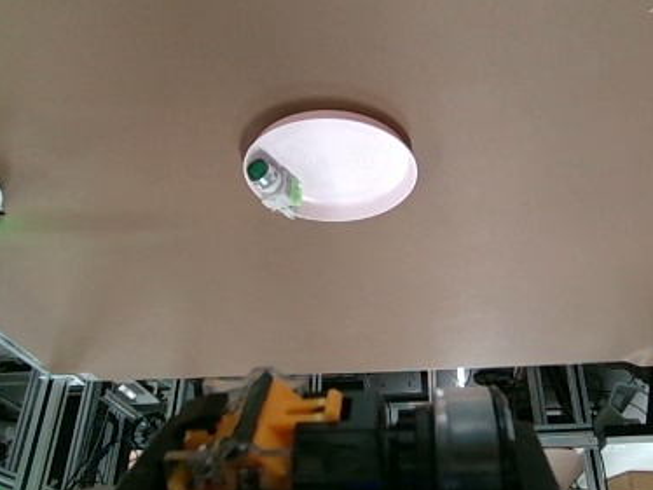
**Question:** Camera-to-pixel (294,129) range? I need it in cm. Round it.
**Answer:** 67cm.

**Question:** From where this photo was taken, how far away is pixel (405,332)? I need it in cm. Round it.
**Answer:** 112cm.

**Question:** Depth reading at pixel (453,142)? I need it in cm. Round it.
**Answer:** 69cm.

